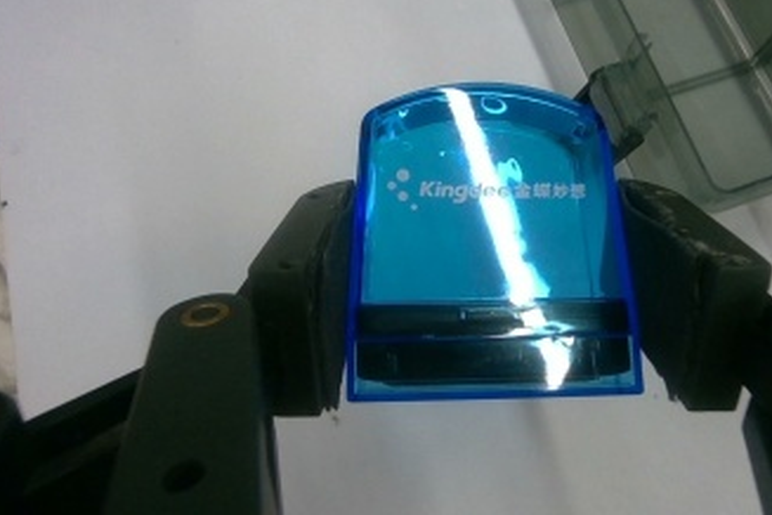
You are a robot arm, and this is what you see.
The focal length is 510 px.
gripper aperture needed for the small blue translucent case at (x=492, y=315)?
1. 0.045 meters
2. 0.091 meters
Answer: 1
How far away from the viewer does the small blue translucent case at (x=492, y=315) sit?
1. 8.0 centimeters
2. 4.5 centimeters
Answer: 1
